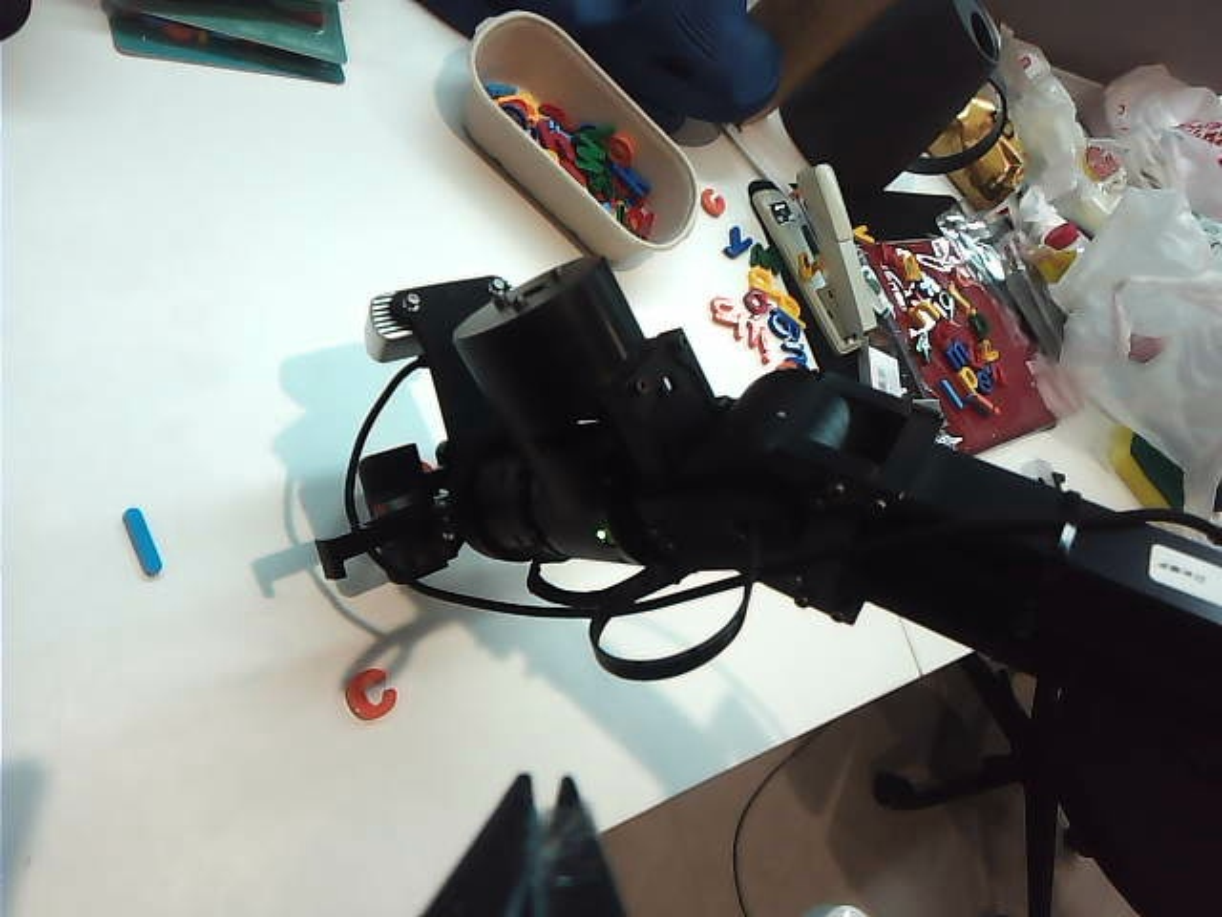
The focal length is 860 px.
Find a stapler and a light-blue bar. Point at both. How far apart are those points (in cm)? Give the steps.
Stapler: at (831, 237), depth ≈ 73.3 cm
Light-blue bar: at (144, 541), depth ≈ 39.3 cm
Offset across the image ≈ 45.0 cm
Depth offset = 73.3 - 39.3 = 34.0 cm
Total distance = √(offset across the image² + depth offset²) = √(45.0² + 34.0²) = 56.4 cm
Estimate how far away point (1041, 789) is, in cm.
162.3
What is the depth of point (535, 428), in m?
0.297
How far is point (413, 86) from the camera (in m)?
0.587
